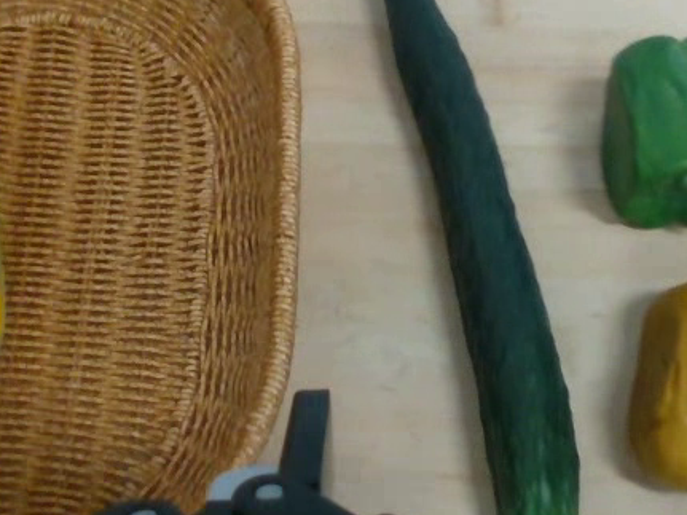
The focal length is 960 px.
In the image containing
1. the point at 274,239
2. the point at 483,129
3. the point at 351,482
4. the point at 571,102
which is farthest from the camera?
the point at 571,102

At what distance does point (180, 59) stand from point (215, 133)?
4.6cm

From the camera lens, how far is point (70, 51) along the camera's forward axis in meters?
0.51

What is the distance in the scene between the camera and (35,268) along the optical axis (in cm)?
45.5

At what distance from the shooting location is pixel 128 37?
0.51 metres

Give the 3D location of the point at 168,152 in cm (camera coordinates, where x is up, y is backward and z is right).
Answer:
(5.1, -48.1, -8.6)

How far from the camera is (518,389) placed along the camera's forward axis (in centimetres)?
40.0

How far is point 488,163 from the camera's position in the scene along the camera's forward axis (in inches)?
17.84

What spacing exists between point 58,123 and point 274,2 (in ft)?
0.44

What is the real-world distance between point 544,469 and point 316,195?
0.18 m

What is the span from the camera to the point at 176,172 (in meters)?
0.48

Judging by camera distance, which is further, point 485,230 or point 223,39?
point 223,39

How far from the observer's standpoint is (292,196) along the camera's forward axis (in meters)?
0.39

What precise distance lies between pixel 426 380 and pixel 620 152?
0.463 ft

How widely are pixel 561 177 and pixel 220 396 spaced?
202 mm

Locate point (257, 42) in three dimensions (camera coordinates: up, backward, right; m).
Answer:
(0.101, -0.460, -0.040)

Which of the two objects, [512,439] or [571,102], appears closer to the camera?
[512,439]

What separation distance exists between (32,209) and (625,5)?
32.8cm

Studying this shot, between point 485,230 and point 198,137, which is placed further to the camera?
point 198,137

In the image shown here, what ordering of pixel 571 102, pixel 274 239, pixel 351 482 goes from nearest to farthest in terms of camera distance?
pixel 274 239, pixel 351 482, pixel 571 102

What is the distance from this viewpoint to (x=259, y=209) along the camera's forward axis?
17.83 inches

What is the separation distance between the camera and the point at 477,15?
20.71 inches

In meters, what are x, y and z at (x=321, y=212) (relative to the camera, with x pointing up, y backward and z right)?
(0.022, -0.477, -0.011)
